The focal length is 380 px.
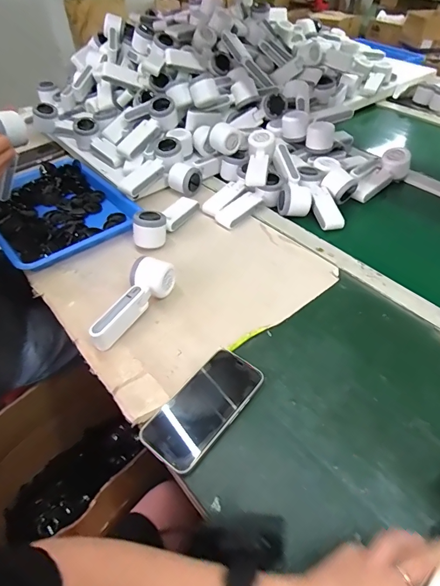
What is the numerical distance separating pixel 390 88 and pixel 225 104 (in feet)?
2.028

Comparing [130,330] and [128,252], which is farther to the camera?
[128,252]

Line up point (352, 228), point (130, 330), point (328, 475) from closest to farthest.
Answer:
1. point (328, 475)
2. point (130, 330)
3. point (352, 228)

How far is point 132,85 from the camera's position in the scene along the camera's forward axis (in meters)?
0.943

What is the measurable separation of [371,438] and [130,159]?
70.9 centimetres

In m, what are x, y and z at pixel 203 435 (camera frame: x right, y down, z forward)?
(-0.019, 0.168, 0.449)

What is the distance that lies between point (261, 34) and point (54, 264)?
3.048ft

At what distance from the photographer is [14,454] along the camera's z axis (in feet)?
2.956

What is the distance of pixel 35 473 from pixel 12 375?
0.373 m

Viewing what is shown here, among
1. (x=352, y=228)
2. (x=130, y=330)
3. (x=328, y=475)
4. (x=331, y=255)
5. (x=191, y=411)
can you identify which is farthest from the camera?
(x=352, y=228)

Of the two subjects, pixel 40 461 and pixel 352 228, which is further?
pixel 40 461

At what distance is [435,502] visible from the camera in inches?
15.77

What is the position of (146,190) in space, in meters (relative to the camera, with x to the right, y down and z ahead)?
(-0.156, -0.219, 0.816)

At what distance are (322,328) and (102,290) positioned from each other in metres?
0.355

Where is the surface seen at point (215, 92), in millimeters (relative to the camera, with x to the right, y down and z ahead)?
(-11, -467, 893)

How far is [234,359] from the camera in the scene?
0.513 metres

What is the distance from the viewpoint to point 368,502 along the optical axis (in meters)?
0.401

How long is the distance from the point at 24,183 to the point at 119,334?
1.705 feet

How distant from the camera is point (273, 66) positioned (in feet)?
3.691

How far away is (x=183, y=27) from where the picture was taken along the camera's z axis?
104.3cm

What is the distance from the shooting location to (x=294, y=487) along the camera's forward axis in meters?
0.415

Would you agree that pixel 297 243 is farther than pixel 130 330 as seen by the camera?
Yes

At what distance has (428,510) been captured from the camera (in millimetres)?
396
